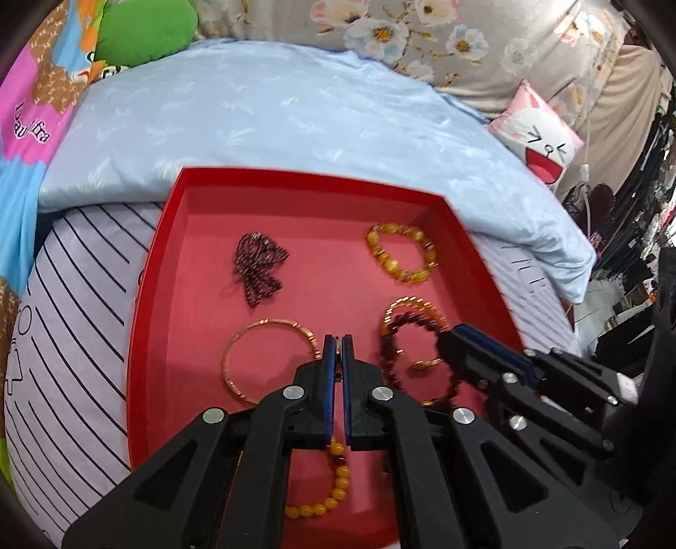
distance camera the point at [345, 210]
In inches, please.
9 in, roughly.
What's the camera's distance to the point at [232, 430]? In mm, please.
The point at [232, 430] sits about 65 mm away.
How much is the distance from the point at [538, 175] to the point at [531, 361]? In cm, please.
approx 101 cm
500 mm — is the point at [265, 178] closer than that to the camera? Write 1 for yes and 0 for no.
1
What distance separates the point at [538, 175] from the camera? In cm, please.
I'd say 72 cm.
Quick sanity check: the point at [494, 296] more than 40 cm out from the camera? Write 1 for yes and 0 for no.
0
